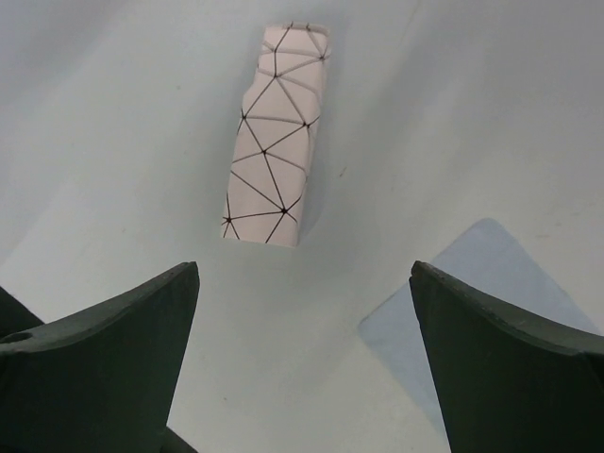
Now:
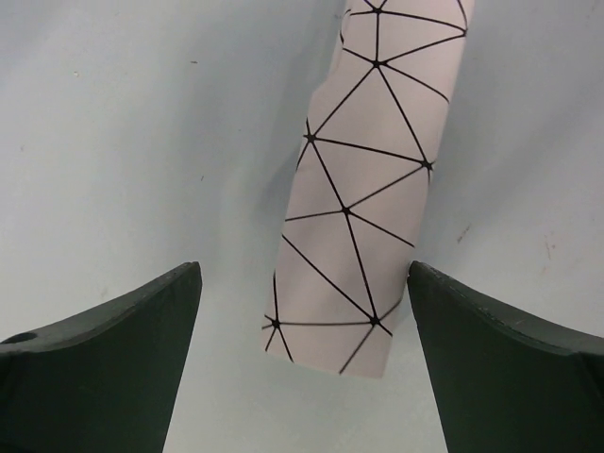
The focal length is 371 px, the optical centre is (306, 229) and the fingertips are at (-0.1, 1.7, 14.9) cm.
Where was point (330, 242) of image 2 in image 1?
[257, 170]
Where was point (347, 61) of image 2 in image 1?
[260, 77]
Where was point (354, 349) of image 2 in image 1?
[274, 227]
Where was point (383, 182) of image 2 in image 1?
[282, 135]
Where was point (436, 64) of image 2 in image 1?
[307, 74]
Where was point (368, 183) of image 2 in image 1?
[275, 136]
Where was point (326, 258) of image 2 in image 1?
[255, 179]
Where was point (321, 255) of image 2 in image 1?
[252, 178]
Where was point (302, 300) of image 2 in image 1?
[244, 204]
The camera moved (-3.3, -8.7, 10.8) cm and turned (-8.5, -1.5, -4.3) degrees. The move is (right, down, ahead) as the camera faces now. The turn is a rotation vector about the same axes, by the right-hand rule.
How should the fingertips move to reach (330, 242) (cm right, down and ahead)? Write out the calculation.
Match in image 1: (257, 170)
Lens distortion: small
Without the rotation = (257, 170) rotated by (8.5, 1.5, 4.3) degrees = (272, 109)
Disparity in y = 109 − 242 = -133 px
Pixels from centre = 109 − 229 = -120 px
Depth = (focal length × move down − pixels from centre × move ahead) ÷ disparity = (371 × (-8.7) − (-120) × 10.8) ÷ (-133) = (-3227.7 − (-1296)) ÷ (-133) = -1931.7 ÷ (-133) = 14.5 cm
Right of the camera = (x − centre x) × depth ÷ focal length = (330 − 306) × 14.5 ÷ 371 = 0.9 cm
Down from the camera = (y − centre y) × depth ÷ focal length = (242 − 229) × 14.5 ÷ 371 = 0.5 cm
Offset = (right, down, depth) − fingertips = (0.9, 0.5, 14.5) − (-0.1, 1.7, 14.9) = (1.0, -1.2, -0.4) cm
Between the fingers? maybe
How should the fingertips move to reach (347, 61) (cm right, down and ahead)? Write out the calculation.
Match in image 1: (260, 77)
Lens distortion: small
Without the rotation = (260, 77) rotated by (8.5, 1.5, 4.3) degrees = (281, 6)
Disparity in x = 281 − 347 = -66 px
Pixels from centre = 281 − 306 = -25 px
Depth = (focal length × move right − pixels from centre × move ahead) ÷ disparity = (371 × (-3.3) − (-25) × 10.8) ÷ (-66) = (-1224.3 − (-270)) ÷ (-66) = -954.3 ÷ (-66) = 14.5 cm
Right of the camera = (x − centre x) × depth ÷ focal length = (347 − 306) × 14.5 ÷ 371 = 1.6 cm
Down from the camera = (y − centre y) × depth ÷ focal length = (61 − 229) × 14.5 ÷ 371 = -6.6 cm
Offset = (right, down, depth) − fingertips = (1.6, -6.6, 14.5) − (-0.1, 1.7, 14.9) = (1.7, -8.3, -0.4) cm
Between the fingers? no
